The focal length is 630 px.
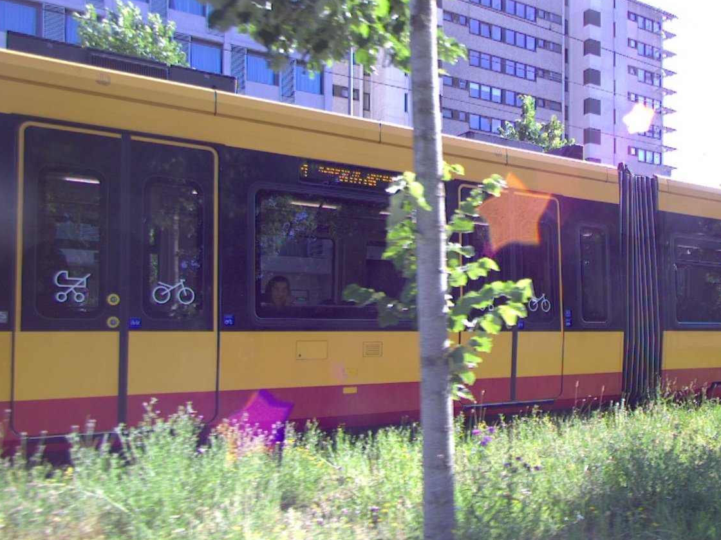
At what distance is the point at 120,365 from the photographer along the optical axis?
534 centimetres

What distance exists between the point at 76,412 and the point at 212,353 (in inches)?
44.5

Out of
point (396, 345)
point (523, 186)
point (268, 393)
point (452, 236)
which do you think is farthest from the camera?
point (523, 186)

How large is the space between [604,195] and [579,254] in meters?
0.86

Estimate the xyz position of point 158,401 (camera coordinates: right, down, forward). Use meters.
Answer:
(-1.68, 1.07, 5.43)

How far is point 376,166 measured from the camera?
6.54 m

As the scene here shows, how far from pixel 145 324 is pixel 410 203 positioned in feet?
10.7

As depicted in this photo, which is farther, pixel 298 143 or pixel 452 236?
pixel 298 143

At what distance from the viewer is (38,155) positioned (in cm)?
516

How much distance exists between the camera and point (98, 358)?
5255 millimetres

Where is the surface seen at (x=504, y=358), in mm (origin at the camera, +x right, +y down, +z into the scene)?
(1651, 974, 7096)

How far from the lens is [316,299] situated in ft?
20.5

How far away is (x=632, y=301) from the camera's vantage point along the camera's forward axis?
314 inches

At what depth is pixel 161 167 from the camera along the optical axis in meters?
5.61

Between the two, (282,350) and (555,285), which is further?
(555,285)

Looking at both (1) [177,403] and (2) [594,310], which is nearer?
(1) [177,403]

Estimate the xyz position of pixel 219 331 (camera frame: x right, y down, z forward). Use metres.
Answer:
(-1.24, 0.53, 5.73)

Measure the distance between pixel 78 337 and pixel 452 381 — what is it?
11.3 feet

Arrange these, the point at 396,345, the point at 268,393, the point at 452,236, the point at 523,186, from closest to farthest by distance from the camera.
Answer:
the point at 452,236 → the point at 268,393 → the point at 396,345 → the point at 523,186

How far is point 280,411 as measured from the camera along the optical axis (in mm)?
5876

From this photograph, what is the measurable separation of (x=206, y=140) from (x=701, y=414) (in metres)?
6.70

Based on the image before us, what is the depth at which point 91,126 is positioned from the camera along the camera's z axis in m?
5.43

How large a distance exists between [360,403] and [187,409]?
169cm
